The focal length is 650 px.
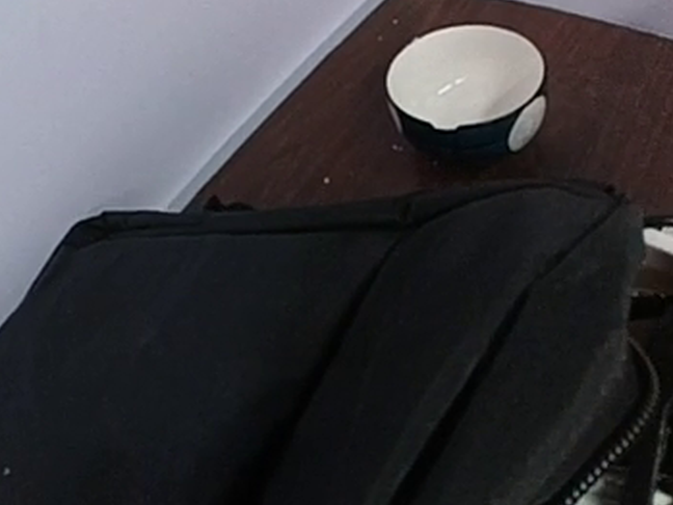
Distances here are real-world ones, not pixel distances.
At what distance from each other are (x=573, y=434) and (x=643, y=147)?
0.392 metres

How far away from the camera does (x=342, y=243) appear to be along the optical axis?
0.286m

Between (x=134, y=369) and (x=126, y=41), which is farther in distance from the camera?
(x=126, y=41)

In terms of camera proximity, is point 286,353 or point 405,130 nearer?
point 286,353

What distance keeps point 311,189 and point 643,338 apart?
1.099ft

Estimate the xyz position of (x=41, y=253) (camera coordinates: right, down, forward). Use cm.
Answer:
(-22.3, -0.3, 45.8)

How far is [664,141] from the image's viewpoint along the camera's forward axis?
0.429m

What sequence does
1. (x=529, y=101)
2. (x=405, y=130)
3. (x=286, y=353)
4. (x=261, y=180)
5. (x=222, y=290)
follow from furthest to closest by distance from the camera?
1. (x=261, y=180)
2. (x=405, y=130)
3. (x=529, y=101)
4. (x=222, y=290)
5. (x=286, y=353)

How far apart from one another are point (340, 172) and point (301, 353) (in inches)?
10.17

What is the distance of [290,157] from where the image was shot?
0.519 meters

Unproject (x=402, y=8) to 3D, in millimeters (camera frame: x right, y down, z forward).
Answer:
(62, -242, 612)

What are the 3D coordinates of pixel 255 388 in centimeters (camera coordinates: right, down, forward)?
(-3.2, 5.2, 24.7)

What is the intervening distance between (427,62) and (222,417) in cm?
32.2

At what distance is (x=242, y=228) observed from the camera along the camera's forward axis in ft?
1.006

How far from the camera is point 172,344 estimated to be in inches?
10.46

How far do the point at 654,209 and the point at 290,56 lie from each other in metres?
0.360

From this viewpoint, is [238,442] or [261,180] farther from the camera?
[261,180]

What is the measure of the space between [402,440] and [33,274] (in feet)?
1.398

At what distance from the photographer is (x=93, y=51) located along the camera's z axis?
439mm

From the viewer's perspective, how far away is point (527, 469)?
0.095 metres

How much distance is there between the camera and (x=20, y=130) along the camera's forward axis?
414 millimetres

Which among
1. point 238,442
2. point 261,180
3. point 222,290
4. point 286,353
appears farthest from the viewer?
point 261,180

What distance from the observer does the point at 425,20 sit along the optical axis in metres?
0.589
